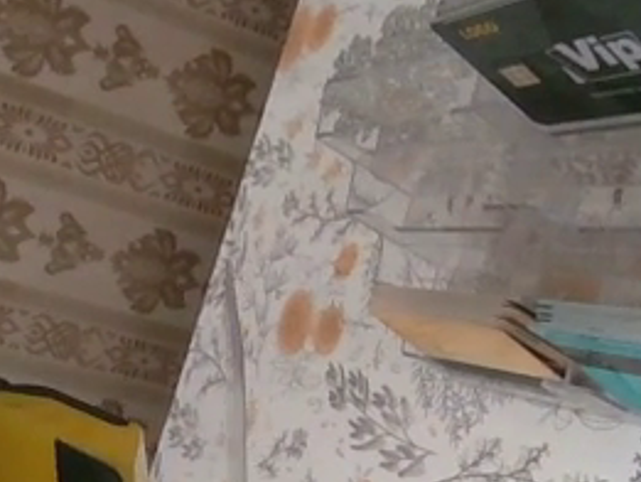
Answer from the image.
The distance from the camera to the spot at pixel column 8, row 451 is 18.5 cm.
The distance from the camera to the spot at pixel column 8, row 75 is 68.1 cm.
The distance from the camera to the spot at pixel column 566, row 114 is 29.5 cm.
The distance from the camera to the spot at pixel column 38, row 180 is 69.8 cm.
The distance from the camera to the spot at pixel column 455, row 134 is 47.5 cm.
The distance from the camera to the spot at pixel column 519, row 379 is 37.5 cm.
